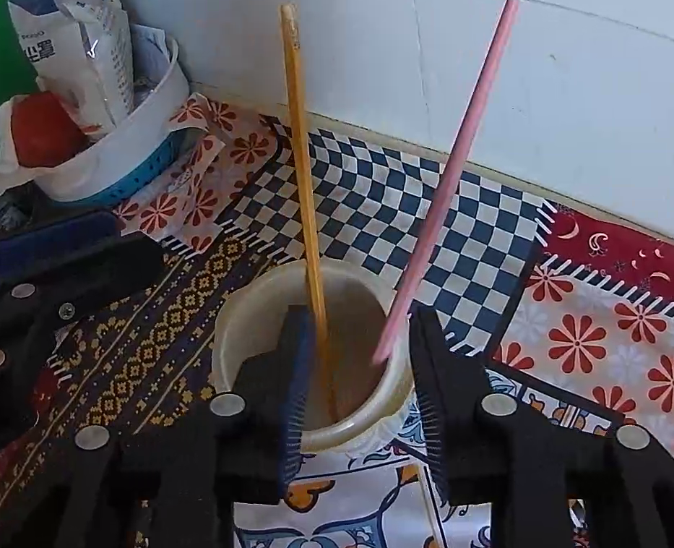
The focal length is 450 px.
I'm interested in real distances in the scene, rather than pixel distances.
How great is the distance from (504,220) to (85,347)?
34.8cm

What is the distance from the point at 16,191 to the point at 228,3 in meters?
0.273

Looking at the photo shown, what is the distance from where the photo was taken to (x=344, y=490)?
24.4 cm

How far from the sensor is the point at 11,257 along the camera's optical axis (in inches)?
4.66

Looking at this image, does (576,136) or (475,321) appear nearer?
(576,136)

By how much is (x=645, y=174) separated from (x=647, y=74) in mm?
66

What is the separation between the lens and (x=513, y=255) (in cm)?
29.0

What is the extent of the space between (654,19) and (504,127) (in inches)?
4.66

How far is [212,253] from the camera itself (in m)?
0.354

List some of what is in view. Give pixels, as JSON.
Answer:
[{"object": "pink chopstick", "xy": [453, 168]}]

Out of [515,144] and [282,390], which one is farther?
[515,144]

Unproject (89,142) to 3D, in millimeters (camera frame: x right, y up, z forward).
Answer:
(-224, 110, 343)

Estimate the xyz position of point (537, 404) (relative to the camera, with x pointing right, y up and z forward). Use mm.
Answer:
(118, -82, 242)

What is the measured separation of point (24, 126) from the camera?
30.6 cm

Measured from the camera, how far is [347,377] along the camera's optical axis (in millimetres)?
222

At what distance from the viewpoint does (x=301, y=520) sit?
240 mm

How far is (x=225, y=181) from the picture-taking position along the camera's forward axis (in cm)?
39.4

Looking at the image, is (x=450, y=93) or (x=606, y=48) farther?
(x=450, y=93)
